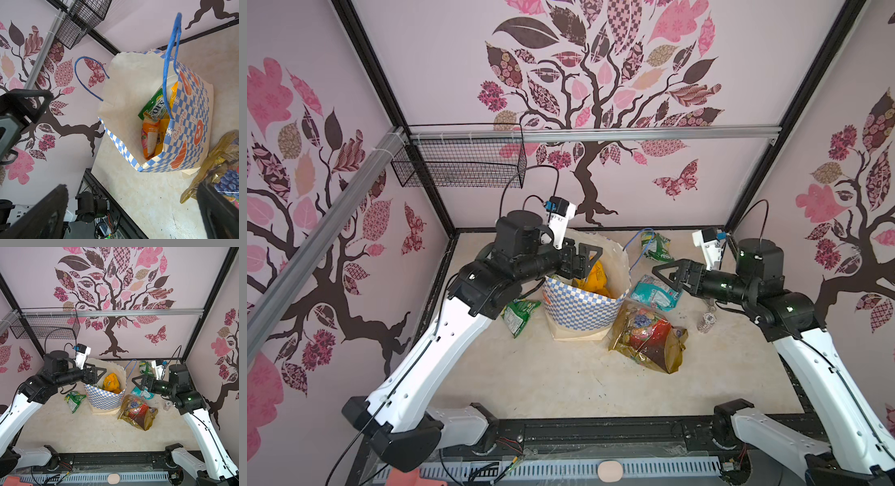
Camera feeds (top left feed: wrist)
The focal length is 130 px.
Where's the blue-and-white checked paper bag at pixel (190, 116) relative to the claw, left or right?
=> Looks like right.
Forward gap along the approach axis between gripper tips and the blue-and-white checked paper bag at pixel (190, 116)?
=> It's 16.6 centimetres.
